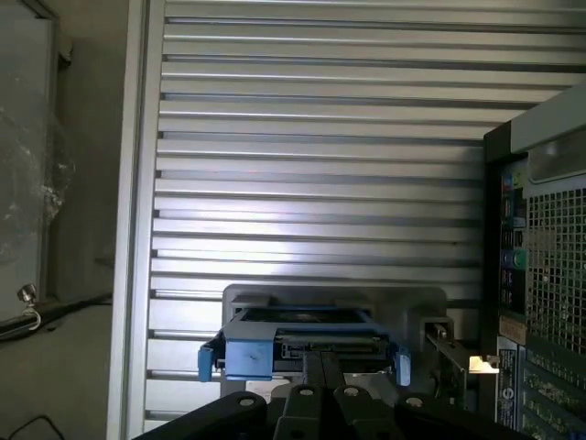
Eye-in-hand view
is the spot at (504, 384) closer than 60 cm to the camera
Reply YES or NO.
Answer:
YES
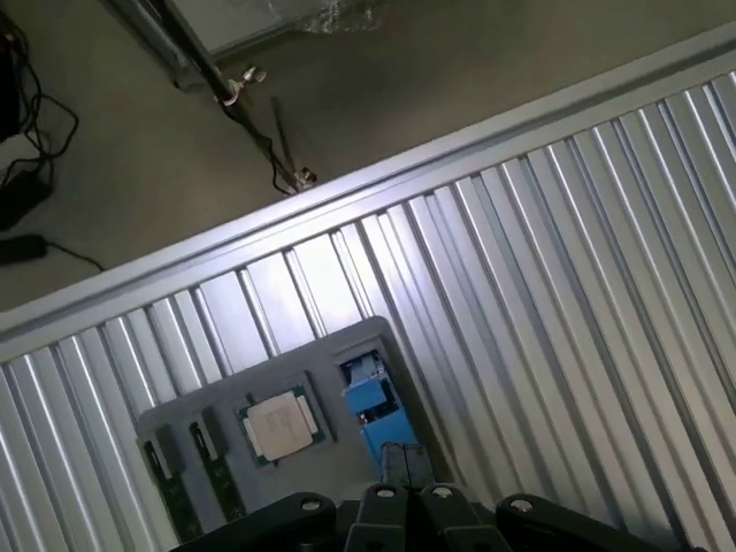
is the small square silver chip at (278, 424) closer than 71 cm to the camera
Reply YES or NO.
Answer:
YES
